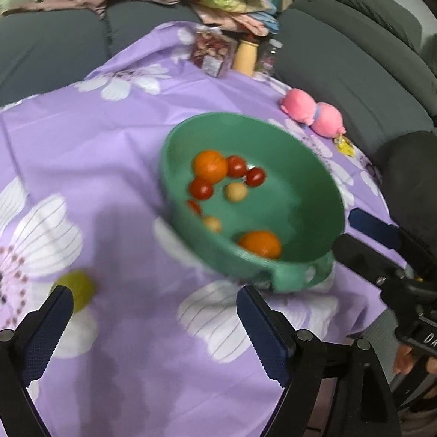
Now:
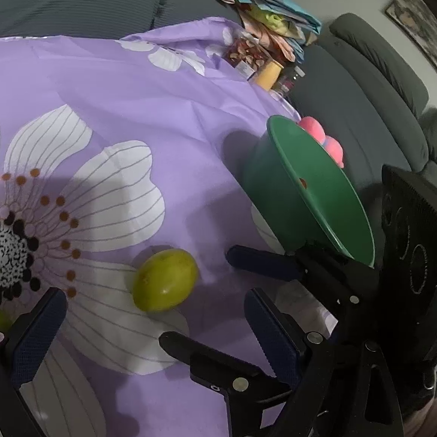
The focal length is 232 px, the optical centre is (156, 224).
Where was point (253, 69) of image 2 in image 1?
[220, 60]
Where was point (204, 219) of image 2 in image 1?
[112, 242]
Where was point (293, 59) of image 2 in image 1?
[265, 33]
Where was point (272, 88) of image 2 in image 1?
[255, 70]
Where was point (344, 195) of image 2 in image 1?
[313, 171]
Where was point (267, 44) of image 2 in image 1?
[233, 27]
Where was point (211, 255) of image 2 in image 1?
[118, 270]
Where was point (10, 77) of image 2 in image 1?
out of view
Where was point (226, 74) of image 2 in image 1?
[182, 79]
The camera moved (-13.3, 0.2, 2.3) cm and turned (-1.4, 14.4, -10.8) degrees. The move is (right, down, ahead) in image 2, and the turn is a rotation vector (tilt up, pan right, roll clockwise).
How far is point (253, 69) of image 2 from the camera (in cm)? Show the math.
Match in image 1: (220, 60)
Lens distortion: too large to triangulate
Depth by eye ≈ 45.3 cm
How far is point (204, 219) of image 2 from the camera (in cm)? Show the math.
Match in image 1: (112, 242)
Lens distortion: small
With the camera's turn undone = (112, 242) rotated by (1.4, -14.4, 10.8) degrees = (45, 223)
Parallax in x = 45 - 204 = -159 px
Pixels from centre = 45 - 156 = -111 px
Depth = (focal length × move right - pixels from centre × move ahead) / parallax = (232 × (-13.3) - (-111) × 2.3) / (-159) = (-3085.6 - (-255.3)) / (-159) = -2830.3 / (-159) = 17.8 cm
